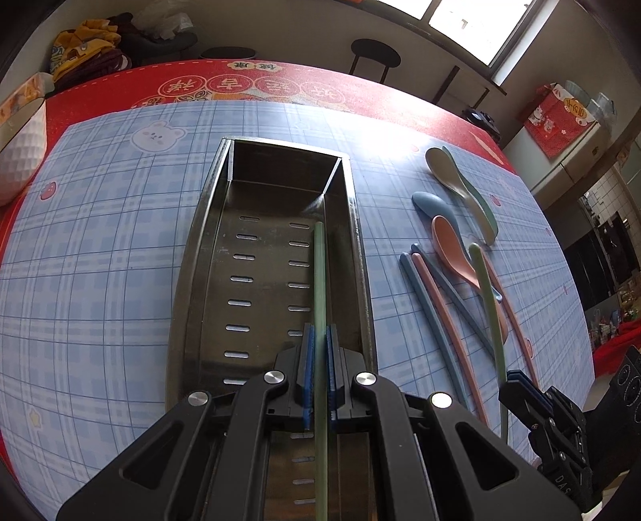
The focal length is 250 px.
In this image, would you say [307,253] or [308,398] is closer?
[308,398]

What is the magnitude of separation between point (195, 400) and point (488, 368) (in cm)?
23.5

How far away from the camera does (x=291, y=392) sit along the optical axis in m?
0.078

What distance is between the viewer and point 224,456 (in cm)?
4.4

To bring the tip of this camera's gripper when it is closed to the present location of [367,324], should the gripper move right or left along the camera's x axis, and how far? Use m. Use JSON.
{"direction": "right", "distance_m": 0.025}

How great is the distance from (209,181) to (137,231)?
0.236 ft

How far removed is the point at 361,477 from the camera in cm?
9.4

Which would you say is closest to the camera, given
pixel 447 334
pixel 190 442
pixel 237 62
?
pixel 190 442

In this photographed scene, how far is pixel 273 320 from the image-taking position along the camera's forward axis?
14.7 centimetres

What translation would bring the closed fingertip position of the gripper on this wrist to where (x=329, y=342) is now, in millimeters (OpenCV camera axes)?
(5, 0, -23)

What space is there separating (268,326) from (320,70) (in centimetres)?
48.5

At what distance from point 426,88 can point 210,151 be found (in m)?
1.473

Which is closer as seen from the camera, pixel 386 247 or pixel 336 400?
pixel 336 400

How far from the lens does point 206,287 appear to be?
0.464 ft

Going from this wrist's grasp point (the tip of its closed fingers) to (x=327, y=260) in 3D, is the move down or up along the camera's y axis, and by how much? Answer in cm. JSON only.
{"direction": "up", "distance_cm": 3.9}

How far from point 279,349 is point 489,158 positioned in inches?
23.91

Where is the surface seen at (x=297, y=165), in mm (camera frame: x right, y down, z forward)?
(-16, -78, 179)

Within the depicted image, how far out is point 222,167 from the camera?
0.465 ft

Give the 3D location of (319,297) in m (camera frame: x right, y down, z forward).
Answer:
(0.001, 0.018, 0.141)

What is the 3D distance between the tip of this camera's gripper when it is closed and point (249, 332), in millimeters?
42

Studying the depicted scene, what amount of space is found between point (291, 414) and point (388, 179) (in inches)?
9.60

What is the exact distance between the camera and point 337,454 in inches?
4.55

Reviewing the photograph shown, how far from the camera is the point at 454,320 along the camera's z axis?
0.620 ft

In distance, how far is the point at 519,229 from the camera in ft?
1.065

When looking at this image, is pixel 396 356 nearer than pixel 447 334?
Yes

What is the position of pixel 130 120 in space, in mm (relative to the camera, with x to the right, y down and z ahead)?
(-223, -174, 188)

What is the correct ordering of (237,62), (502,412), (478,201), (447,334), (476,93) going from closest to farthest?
1. (502,412)
2. (447,334)
3. (478,201)
4. (237,62)
5. (476,93)
